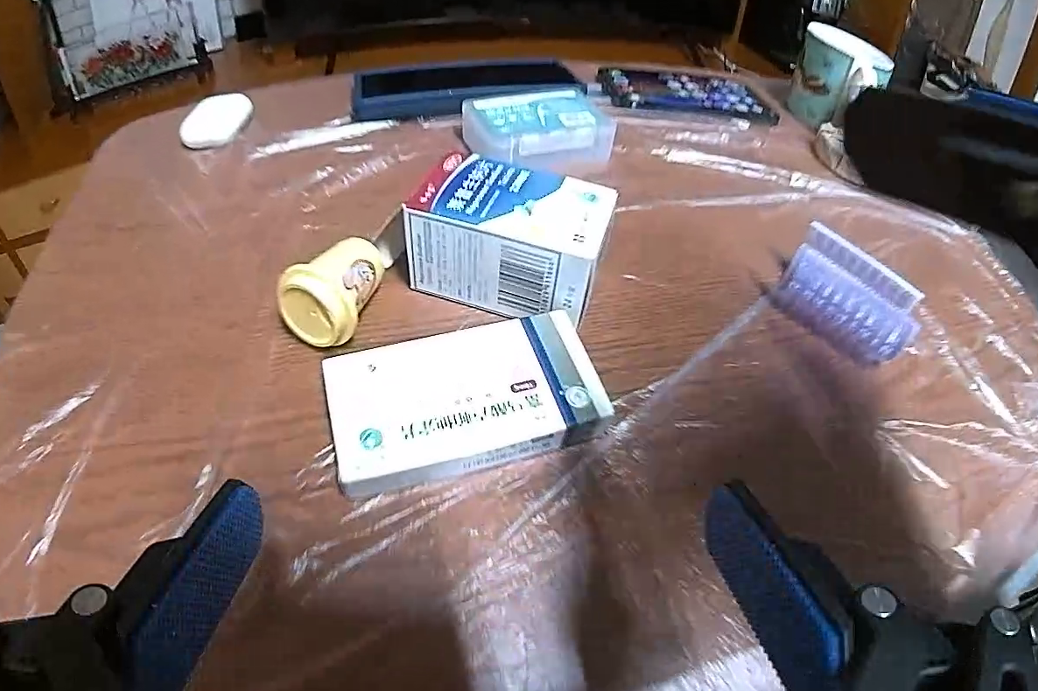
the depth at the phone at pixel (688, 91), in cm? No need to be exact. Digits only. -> 36
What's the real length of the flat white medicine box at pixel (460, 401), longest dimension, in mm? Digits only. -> 91
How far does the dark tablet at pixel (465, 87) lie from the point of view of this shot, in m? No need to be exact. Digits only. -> 0.32
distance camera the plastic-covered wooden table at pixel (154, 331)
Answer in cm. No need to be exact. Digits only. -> 21
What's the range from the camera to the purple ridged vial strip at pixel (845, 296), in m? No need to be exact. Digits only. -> 0.20
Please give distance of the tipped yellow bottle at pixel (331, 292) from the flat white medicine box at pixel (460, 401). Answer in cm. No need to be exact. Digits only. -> 6
